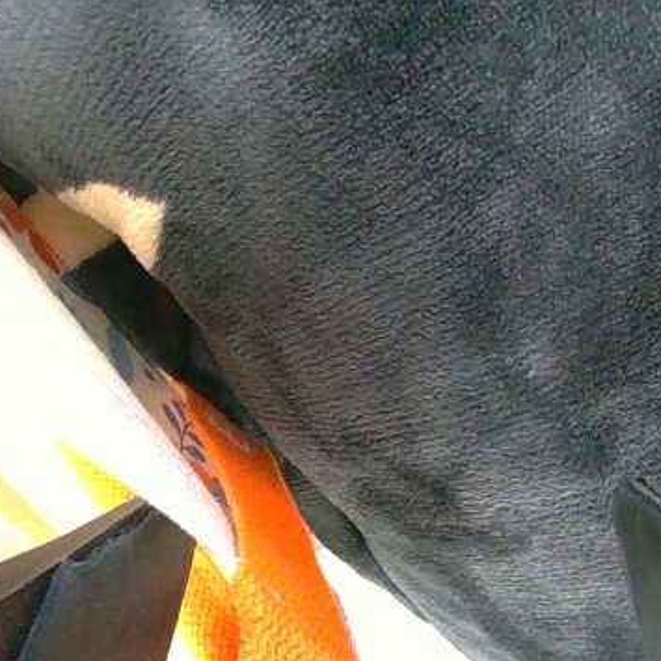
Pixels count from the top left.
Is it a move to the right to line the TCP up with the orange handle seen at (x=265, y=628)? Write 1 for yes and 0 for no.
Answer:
0
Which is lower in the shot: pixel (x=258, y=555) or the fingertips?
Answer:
pixel (x=258, y=555)
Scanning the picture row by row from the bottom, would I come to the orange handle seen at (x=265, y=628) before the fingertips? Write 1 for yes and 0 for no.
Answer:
1
